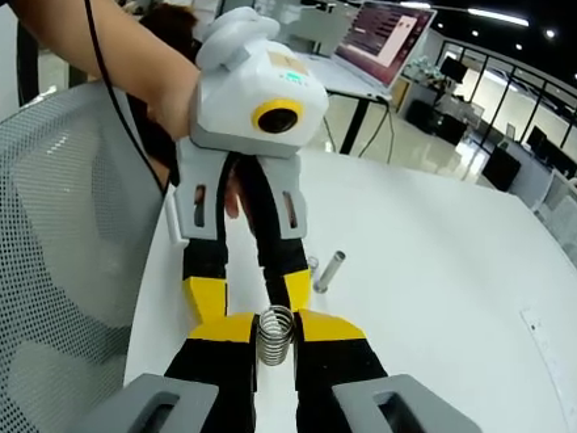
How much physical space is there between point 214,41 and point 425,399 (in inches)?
6.83

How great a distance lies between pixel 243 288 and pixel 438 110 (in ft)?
17.014

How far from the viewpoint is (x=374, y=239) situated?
404mm

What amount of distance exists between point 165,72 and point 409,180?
1.916 ft

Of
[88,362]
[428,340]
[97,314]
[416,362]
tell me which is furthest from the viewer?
[428,340]

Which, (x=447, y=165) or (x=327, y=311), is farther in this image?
(x=447, y=165)

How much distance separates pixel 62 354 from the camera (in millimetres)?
146

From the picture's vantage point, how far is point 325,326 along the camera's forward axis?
9.6 centimetres

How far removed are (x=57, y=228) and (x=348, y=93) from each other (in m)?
0.558

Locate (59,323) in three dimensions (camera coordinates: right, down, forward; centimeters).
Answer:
(-17.8, 9.1, 15.3)

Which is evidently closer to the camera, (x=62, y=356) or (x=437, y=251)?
(x=62, y=356)

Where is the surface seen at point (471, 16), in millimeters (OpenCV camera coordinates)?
(3646, -3662, 3382)

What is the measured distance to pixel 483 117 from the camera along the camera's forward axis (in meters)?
4.262

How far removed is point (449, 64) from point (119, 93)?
5.168 m

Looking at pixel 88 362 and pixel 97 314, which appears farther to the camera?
pixel 97 314

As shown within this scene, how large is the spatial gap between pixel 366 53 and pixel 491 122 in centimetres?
525.0

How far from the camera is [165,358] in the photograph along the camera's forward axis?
195mm

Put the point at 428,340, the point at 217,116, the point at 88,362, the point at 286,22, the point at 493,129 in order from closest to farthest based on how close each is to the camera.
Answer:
the point at 217,116 < the point at 88,362 < the point at 428,340 < the point at 493,129 < the point at 286,22

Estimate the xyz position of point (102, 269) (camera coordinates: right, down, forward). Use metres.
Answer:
(-0.174, 0.055, 0.218)

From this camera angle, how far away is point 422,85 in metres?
4.196

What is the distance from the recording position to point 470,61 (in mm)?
4264

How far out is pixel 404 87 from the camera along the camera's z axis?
4.326 m

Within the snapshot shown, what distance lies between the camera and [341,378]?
0.215ft
